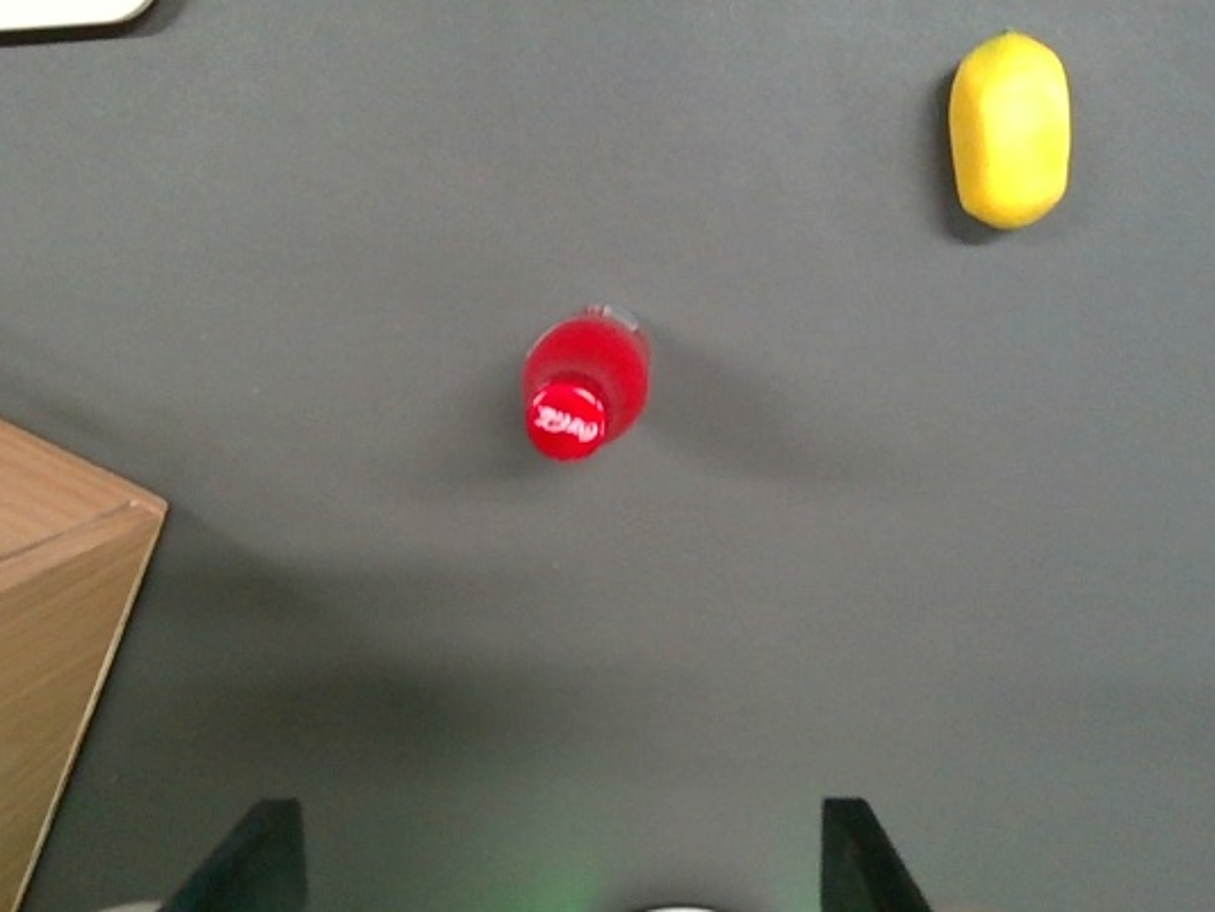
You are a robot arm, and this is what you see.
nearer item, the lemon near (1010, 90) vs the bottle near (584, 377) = the bottle
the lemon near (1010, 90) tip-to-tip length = 0.082 metres
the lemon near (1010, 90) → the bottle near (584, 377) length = 0.245 metres
